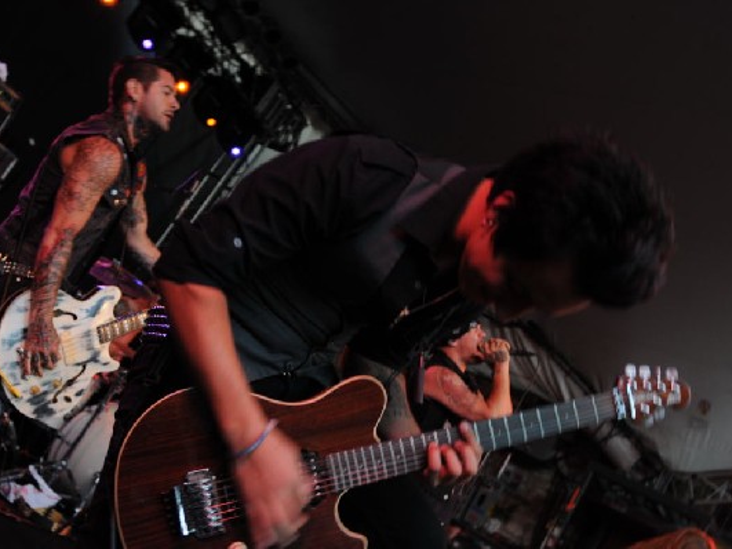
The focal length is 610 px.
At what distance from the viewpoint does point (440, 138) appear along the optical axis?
608 cm

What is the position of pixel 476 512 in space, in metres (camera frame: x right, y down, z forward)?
(1.30, 2.80, 7.17)

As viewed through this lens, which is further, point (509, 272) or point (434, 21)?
point (434, 21)

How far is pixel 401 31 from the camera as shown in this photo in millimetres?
5206

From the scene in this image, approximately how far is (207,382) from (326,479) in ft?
2.04

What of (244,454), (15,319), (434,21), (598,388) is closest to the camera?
(244,454)

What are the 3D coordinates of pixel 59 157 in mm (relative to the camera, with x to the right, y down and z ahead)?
(-1718, -654, 3396)

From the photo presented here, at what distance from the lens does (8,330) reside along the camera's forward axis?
10.2 ft

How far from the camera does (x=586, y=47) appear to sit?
13.7ft

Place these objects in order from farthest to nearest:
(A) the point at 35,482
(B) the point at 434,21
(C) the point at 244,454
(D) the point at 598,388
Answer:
(D) the point at 598,388 > (B) the point at 434,21 > (A) the point at 35,482 > (C) the point at 244,454

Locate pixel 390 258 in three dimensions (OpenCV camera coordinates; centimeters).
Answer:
(7, -4, 171)

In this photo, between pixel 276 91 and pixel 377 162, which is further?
pixel 276 91

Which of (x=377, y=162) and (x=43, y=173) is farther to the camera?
(x=43, y=173)

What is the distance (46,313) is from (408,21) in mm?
3603

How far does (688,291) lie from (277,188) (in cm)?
469

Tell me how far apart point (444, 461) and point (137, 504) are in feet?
3.43

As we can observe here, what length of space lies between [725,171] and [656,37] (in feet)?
3.68

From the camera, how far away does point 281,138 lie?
7.23m

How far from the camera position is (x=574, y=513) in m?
6.39

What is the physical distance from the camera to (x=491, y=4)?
4.41 m

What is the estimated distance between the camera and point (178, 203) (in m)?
6.93

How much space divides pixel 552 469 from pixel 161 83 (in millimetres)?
6826

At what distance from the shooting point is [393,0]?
4.96m
